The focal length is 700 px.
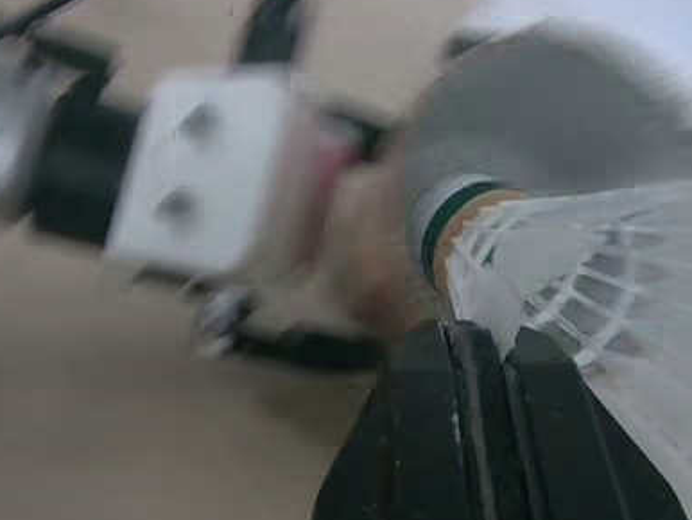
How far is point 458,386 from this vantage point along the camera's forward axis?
7.2 centimetres

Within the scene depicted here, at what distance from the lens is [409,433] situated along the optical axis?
65mm

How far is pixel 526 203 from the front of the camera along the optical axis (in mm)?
127

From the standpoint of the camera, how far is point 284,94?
6.73 inches

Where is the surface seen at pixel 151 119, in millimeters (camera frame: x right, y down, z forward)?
(-48, -35, 180)

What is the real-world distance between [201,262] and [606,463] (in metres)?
0.13

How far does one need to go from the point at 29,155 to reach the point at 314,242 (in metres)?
0.08

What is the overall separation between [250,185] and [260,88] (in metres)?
0.02

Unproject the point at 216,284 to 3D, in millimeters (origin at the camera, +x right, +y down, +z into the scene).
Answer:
(-32, 6, 180)

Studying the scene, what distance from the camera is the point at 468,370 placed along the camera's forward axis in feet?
0.24

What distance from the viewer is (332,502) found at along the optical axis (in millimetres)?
63

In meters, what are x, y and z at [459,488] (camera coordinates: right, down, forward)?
(0.010, 0.020, 0.060)

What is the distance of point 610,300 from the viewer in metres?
0.13

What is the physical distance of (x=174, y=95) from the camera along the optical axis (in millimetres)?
179

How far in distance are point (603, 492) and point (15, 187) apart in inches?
7.37

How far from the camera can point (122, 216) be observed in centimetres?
17.9

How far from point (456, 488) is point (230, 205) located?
0.12 m
